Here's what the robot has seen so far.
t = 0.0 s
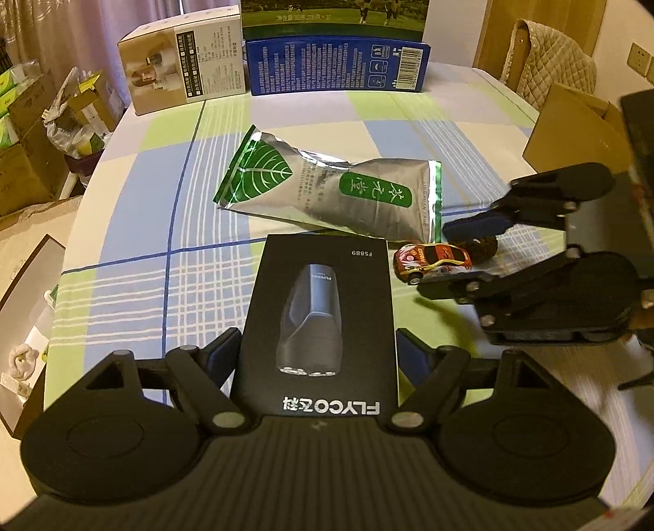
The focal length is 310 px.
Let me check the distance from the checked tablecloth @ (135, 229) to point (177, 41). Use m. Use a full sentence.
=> The real-world distance between the checked tablecloth @ (135, 229) and point (177, 41) is approximately 0.275 m.
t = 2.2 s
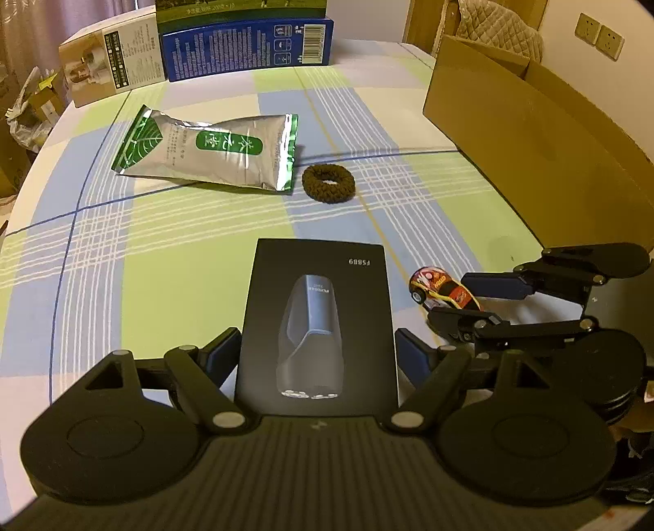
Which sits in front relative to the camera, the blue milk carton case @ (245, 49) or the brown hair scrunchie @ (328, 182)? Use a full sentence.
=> In this photo, of the blue milk carton case @ (245, 49) and the brown hair scrunchie @ (328, 182), the one closer to the camera is the brown hair scrunchie.
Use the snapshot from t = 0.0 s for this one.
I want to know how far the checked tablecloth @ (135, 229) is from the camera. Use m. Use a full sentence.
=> In camera coordinates, the checked tablecloth @ (135, 229) has a depth of 0.248 m.
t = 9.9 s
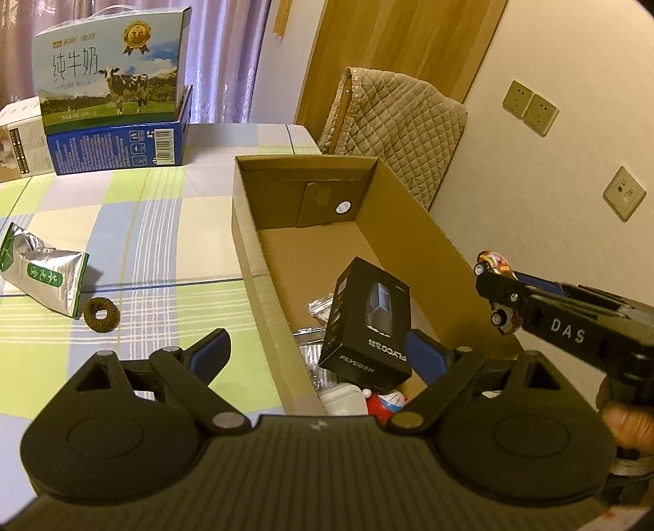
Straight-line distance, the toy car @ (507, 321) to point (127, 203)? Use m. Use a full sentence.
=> The estimated distance from point (127, 203) to the toy car @ (507, 321) is 0.521 m.
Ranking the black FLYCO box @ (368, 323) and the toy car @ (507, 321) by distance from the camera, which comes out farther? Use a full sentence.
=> As for the black FLYCO box @ (368, 323) and the toy car @ (507, 321), the farther away is the black FLYCO box.
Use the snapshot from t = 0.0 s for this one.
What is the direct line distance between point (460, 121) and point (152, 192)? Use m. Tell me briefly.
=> Going straight from point (460, 121) to point (152, 192) covers 0.418 m.
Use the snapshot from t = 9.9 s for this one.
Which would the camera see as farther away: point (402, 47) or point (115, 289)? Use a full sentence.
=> Between point (402, 47) and point (115, 289), the more distant from the lens is point (402, 47).
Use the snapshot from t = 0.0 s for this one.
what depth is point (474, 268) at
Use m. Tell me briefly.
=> In camera coordinates, point (474, 268) has a depth of 0.236 m.
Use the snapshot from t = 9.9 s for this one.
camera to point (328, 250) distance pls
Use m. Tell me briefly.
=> The distance from the camera to point (328, 250) is 0.457 m.
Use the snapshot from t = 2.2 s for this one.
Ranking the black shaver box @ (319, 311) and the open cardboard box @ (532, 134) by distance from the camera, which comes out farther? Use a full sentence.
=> Of the black shaver box @ (319, 311) and the open cardboard box @ (532, 134), the one farther from the camera is the open cardboard box.
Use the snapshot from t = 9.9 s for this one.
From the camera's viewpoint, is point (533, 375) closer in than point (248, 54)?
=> Yes
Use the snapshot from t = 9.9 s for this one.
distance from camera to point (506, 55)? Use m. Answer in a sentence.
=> The distance between the camera and point (506, 55) comes out to 0.586 m.
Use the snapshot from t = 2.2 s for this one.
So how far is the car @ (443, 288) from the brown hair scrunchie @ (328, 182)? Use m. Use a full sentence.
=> A string stretched from the car @ (443, 288) to the brown hair scrunchie @ (328, 182) would measure 0.146 m.
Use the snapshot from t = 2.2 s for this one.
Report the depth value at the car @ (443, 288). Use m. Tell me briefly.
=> The car @ (443, 288) sits 0.200 m from the camera.
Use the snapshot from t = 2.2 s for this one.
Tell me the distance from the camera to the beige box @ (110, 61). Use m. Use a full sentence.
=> By my estimate, the beige box @ (110, 61) is 0.326 m from the camera.
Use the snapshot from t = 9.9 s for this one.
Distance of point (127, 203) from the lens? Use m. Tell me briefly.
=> The camera is separated from point (127, 203) by 0.421 m.
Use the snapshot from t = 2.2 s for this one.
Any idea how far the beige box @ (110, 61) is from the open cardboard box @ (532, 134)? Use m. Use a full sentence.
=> In the real scene, the beige box @ (110, 61) and the open cardboard box @ (532, 134) are separated by 0.588 m, point to point.
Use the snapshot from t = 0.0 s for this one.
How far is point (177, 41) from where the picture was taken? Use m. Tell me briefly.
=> Along the camera's viewing axis, point (177, 41) is 0.304 m out.
